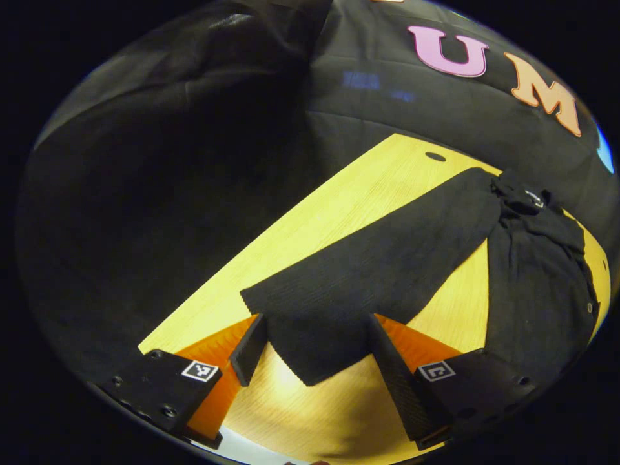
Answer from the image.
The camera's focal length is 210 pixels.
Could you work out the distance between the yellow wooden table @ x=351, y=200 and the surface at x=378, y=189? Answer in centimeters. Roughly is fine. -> ~5 cm
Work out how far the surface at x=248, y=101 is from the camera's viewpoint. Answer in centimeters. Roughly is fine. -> ~43 cm
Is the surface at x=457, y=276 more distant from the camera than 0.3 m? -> no
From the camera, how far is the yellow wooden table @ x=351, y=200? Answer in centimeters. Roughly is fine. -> ~23 cm
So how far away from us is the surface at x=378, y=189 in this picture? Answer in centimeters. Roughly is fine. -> ~25 cm
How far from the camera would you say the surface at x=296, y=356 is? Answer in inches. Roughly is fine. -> ~4 in
